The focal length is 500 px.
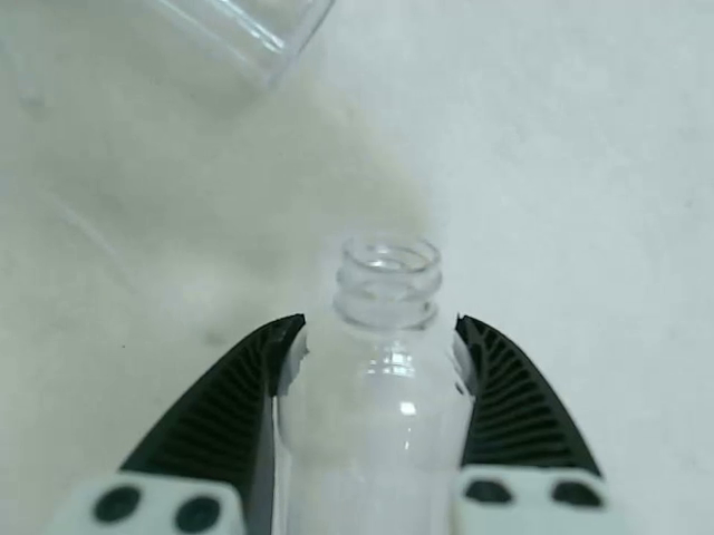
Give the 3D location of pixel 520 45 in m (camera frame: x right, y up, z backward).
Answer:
(0.035, 0.051, -0.114)

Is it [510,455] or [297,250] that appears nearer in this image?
[510,455]

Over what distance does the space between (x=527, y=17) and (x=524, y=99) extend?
1.8cm

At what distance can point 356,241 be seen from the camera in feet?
0.431

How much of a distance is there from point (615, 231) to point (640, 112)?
0.030 meters

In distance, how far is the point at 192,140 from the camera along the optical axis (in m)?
0.121

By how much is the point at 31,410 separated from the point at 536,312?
0.152m

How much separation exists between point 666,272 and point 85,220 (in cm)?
15.4

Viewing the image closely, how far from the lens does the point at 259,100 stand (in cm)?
11.8

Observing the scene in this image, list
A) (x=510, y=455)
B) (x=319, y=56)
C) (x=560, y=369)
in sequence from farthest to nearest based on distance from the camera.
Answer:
(x=560, y=369)
(x=319, y=56)
(x=510, y=455)

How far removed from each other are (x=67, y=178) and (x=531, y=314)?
126 mm

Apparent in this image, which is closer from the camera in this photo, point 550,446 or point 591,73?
point 550,446

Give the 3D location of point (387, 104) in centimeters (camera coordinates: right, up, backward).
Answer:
(0.5, 3.9, -11.9)

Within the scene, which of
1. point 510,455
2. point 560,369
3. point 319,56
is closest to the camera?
point 510,455

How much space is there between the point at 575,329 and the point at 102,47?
13.9 centimetres

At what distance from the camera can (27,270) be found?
0.134 meters

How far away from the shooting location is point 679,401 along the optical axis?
0.153 meters

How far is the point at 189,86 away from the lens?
0.116 metres

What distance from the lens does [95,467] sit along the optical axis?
6.32 inches

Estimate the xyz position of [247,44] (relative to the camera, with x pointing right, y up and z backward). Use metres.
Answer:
(-0.027, 0.050, -0.113)

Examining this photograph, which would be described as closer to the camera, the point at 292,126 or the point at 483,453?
the point at 483,453

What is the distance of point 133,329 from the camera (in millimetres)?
141

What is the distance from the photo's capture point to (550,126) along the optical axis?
4.78 inches
